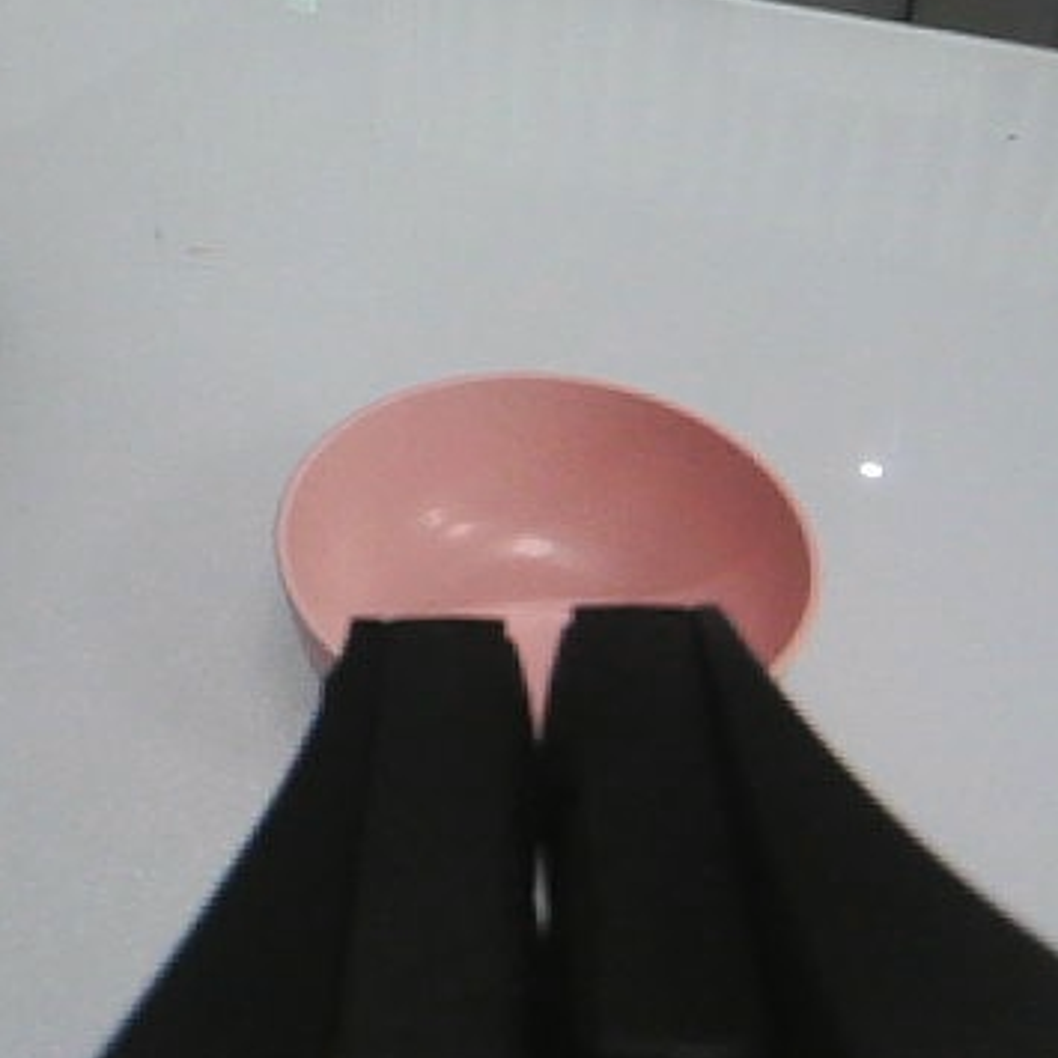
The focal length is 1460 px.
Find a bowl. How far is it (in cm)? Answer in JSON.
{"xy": [523, 499], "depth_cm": 42.5}
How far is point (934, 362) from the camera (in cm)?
55.2
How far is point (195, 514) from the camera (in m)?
0.451
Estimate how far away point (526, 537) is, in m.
0.425
